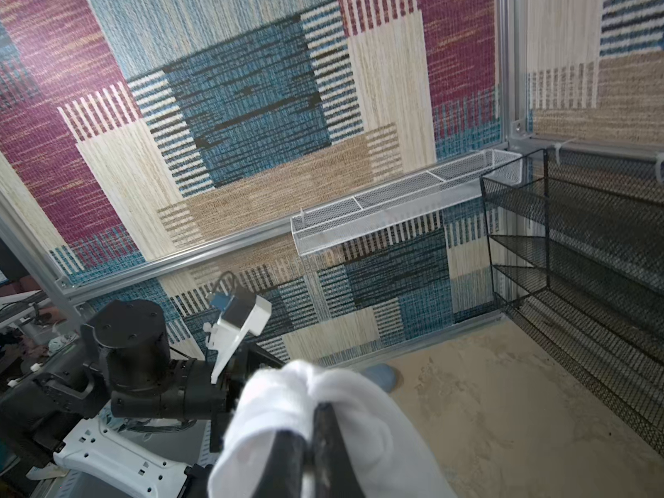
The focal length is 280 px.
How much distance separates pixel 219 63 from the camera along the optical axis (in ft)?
1.570

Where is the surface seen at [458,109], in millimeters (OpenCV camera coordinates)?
(252, -265, 590)

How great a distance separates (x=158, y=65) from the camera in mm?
462

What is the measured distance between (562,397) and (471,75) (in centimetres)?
59.0

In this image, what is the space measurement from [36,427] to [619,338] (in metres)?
0.941

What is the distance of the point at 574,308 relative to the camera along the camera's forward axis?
60.6cm

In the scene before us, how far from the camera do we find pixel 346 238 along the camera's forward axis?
1.787ft

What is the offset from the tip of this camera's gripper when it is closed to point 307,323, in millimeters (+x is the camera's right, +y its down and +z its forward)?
(-58, 137, 650)

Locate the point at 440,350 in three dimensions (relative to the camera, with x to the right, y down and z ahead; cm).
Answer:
(25.8, 22.8, 70.5)

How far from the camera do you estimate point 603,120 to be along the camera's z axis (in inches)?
18.11

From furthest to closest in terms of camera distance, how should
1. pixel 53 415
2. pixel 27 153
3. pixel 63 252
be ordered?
pixel 63 252, pixel 27 153, pixel 53 415

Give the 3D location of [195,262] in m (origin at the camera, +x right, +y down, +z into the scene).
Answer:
(-0.299, 0.028, 0.586)

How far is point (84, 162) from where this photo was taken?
0.498 metres

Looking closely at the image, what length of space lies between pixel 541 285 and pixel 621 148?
322 mm

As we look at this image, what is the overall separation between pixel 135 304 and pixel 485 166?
0.630 m

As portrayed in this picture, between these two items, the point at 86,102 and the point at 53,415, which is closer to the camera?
the point at 53,415

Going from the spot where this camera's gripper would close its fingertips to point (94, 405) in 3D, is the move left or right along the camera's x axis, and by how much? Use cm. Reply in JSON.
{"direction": "left", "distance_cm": 23.7}

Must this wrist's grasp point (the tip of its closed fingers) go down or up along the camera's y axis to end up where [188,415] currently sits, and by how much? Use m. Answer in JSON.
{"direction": "down", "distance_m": 0.114}

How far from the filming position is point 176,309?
2.164 feet

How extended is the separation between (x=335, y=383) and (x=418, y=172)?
1.935ft

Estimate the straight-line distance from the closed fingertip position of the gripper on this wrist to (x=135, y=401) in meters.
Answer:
0.271

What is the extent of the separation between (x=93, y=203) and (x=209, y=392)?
19.22 inches

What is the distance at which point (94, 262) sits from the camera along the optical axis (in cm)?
57.5

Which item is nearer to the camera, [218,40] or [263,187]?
[218,40]

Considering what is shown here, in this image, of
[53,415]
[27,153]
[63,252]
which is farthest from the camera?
[63,252]

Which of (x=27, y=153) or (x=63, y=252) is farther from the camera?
(x=63, y=252)

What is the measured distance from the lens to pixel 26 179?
48.9 cm
